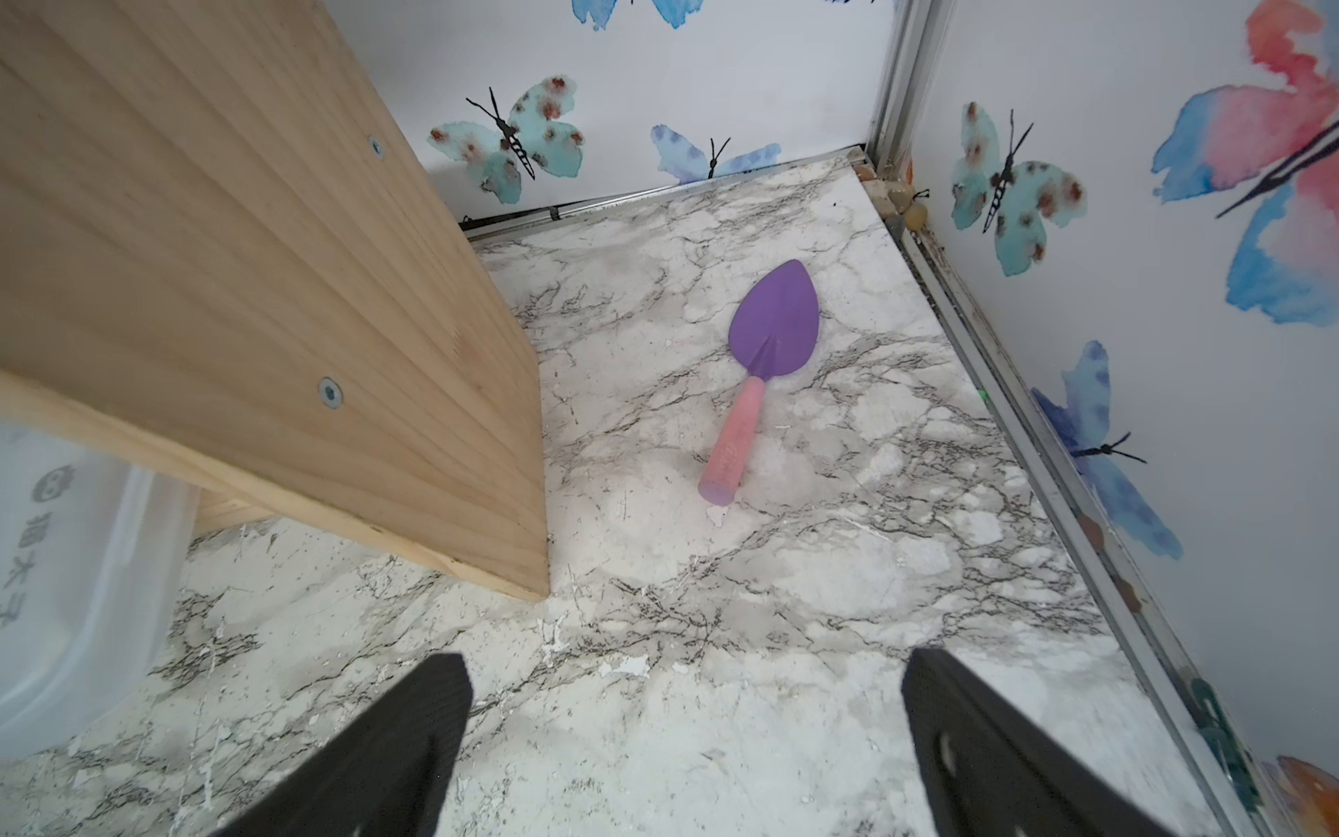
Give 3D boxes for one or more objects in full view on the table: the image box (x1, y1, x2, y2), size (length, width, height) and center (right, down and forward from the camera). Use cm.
1. purple garden trowel: [698, 259, 819, 506], [20.8, 6.7, 3.8], [6.3, -3.4, 36.3] cm

